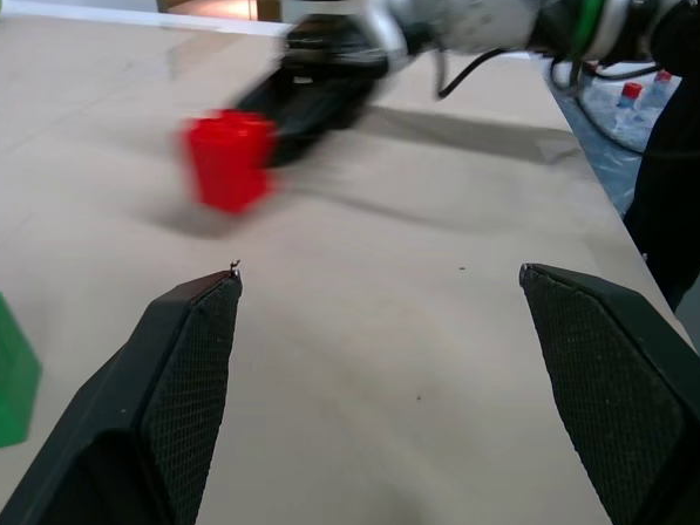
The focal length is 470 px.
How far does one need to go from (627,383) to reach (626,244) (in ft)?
0.717

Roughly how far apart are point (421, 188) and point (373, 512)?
19.9 centimetres

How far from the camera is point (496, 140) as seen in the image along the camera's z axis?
35.3 centimetres

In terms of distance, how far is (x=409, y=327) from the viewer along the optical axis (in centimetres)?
19.5

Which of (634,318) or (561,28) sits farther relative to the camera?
(561,28)

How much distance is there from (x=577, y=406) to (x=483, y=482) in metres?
0.074

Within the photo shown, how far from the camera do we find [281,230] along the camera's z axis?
246mm

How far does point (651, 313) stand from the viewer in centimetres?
7.2

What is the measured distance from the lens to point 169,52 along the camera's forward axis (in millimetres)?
512

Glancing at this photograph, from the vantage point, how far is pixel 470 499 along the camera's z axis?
138mm

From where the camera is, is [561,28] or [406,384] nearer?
[406,384]

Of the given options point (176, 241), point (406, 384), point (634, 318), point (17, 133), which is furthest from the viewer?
point (17, 133)

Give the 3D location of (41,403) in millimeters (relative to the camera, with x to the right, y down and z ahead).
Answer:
(-113, 52, 165)

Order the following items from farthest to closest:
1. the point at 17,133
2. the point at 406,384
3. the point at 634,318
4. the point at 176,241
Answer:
the point at 17,133, the point at 176,241, the point at 406,384, the point at 634,318

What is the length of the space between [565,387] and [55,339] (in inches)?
7.38

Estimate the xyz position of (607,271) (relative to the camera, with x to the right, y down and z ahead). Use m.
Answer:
(0.130, 0.004, 0.234)

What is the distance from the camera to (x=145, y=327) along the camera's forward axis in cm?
7.2

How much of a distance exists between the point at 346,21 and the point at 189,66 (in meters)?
0.265

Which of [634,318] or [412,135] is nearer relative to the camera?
[634,318]

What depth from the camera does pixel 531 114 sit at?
40.4 cm

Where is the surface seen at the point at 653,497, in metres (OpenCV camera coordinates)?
(0.041, 0.032, 0.063)

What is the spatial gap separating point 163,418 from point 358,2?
281 mm

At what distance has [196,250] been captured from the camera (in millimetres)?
231
